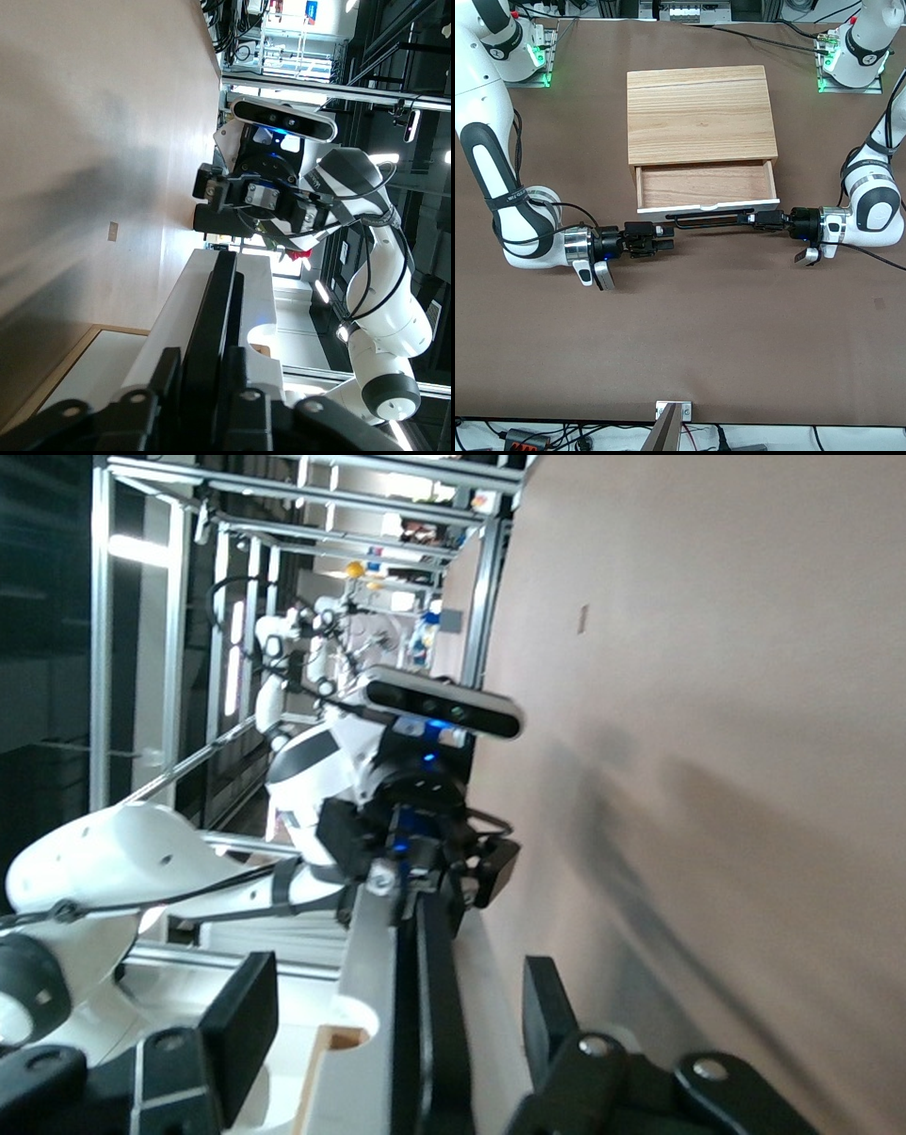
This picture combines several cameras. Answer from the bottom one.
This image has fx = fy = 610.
How far should the hand move laterally to line up with the bar @ (439, 1011)? Answer in cm. Positive means right.
1.0
what is distance of the bar @ (439, 1011) to the camera
Answer in cm.
16.7
